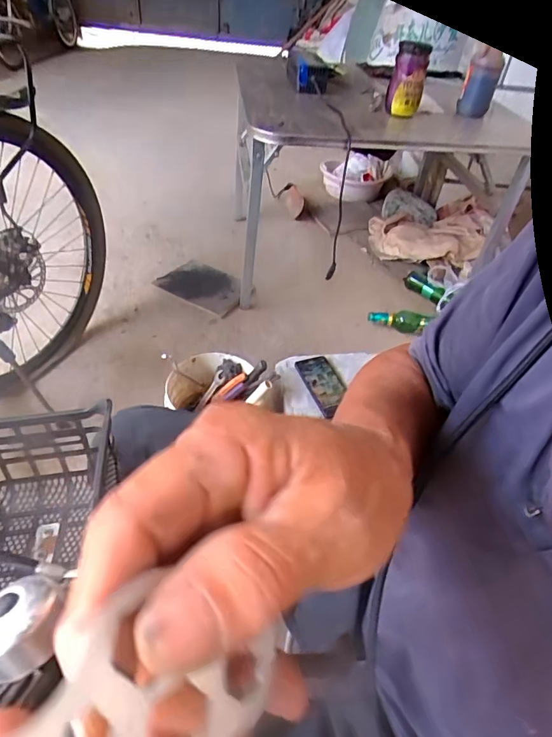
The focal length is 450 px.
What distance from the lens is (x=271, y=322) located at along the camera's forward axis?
1418 mm

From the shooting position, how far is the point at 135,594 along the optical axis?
10.4cm

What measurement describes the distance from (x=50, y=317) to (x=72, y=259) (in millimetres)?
176

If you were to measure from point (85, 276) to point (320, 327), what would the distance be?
28.07 inches

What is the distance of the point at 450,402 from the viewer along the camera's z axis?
324 mm

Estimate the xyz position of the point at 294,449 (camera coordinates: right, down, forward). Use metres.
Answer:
(0.006, 0.024, 0.137)

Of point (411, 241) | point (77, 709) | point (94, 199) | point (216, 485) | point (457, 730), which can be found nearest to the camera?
point (77, 709)

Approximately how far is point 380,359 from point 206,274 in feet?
4.18

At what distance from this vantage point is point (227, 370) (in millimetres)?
1000

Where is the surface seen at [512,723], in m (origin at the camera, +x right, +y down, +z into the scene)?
(0.129, 0.193, 0.245)

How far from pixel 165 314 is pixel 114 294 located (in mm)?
213

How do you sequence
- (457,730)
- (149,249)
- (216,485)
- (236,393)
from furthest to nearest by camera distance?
1. (149,249)
2. (236,393)
3. (457,730)
4. (216,485)

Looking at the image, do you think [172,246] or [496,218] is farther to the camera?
[172,246]

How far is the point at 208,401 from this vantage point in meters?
1.01

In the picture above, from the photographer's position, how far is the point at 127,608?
10.2cm

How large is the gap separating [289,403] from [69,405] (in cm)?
59.0

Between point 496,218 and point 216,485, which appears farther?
point 496,218

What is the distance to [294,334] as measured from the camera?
4.695 feet

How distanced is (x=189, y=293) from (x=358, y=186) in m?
0.87

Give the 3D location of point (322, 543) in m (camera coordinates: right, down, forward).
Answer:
(0.012, 0.046, 0.118)

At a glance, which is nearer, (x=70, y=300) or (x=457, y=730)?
(x=457, y=730)

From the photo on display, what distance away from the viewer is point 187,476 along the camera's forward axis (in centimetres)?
11.9

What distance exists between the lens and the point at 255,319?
1.43 meters
